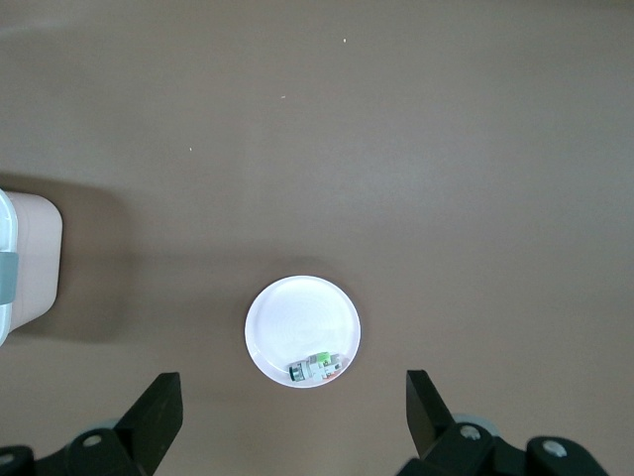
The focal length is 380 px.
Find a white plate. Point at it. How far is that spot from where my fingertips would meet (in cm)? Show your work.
Where the fingertips would meet: at (293, 379), depth ≈ 16.4 cm
White plate: at (302, 316), depth ≈ 62.3 cm
Ahead = object depth - fingertip depth = 62.3 - 16.4 = 45.9 cm
Right of the fingertips ≈ -1.6 cm
Down from the fingertips ≈ 6.6 cm
Straight-line distance = sqrt(ahead^2 + right^2 + down^2) = sqrt(45.9^2 + (-1.6)^2 + 6.6^2) = 46.4 cm
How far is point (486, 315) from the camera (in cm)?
62.9
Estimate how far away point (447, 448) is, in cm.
9.8
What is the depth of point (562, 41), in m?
0.59
